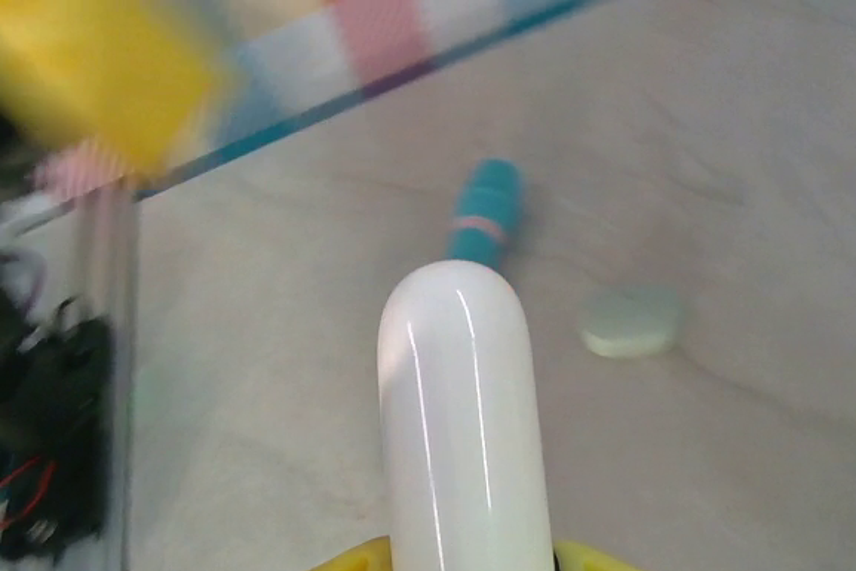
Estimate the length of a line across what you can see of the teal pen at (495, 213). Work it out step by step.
Real span ≈ 4.4 cm
Endpoints: (458, 205), (518, 219)
Span in the image = √((518 − 458)² + (219 − 205)²) = 62 px
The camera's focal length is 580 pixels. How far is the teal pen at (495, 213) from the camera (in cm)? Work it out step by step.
Depth = focal length × real span / span in the image = 580 × 4.4 / 62 = 41.2 cm
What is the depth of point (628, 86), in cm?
50.5
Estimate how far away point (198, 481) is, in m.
0.382
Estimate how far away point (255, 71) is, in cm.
58.9
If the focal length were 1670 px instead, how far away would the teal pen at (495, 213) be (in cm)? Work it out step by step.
Depth = focal length × real span / span in the image = 1670 × 4.4 / 62 = 118.5 cm
